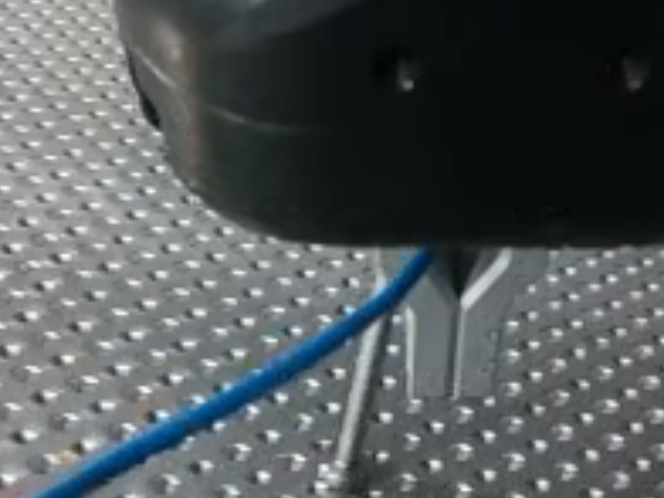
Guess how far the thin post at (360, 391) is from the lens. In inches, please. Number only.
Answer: 13.0
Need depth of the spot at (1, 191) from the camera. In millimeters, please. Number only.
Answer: 467
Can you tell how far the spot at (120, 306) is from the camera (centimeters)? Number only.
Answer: 41.3
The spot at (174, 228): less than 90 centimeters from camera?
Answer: Yep
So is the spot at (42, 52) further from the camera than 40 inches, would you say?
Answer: Nope
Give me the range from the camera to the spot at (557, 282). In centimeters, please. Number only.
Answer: 47.1
